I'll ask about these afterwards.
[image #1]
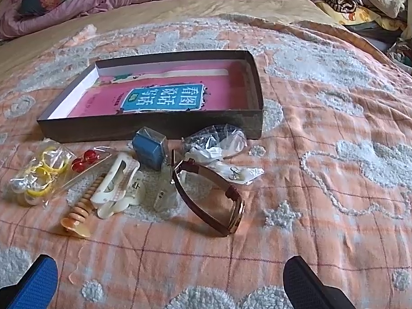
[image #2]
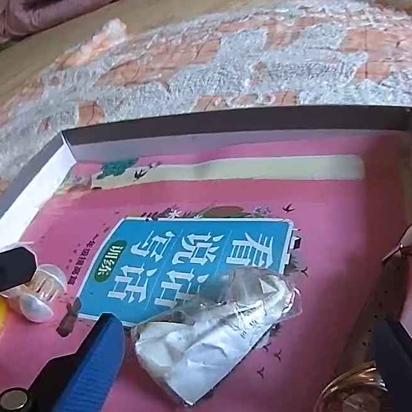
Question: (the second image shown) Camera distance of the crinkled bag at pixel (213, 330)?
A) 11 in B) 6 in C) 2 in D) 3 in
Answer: B)

